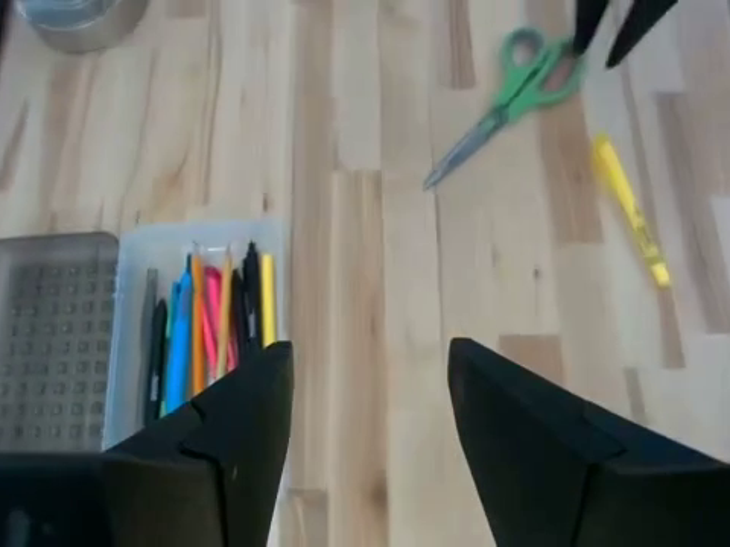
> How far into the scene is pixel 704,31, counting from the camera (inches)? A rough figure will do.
18
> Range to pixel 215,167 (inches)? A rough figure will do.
18
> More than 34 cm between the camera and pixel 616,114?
yes
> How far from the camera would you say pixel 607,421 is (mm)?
70
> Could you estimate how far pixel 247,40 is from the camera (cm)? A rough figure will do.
49
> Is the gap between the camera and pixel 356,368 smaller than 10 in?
no
